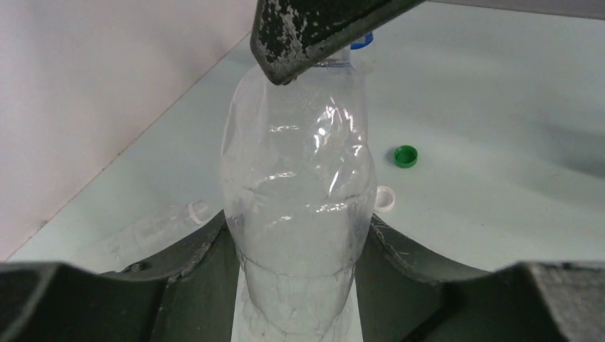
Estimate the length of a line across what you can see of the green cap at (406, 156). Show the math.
Actual span ≈ 2.9 cm
Opposite edges: (394, 156), (417, 156)
Span in the image = 417 - 394 = 23 px
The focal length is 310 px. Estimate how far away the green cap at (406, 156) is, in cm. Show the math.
Distance from the camera = focal length * actual span / span in the image = 310 * 2.9 / 23 = 39.1 cm
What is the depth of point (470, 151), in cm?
38.5
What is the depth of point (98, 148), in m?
0.58
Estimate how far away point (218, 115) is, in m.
0.57
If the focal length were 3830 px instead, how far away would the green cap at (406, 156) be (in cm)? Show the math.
Distance from the camera = focal length * actual span / span in the image = 3830 * 2.9 / 23 = 482.9 cm
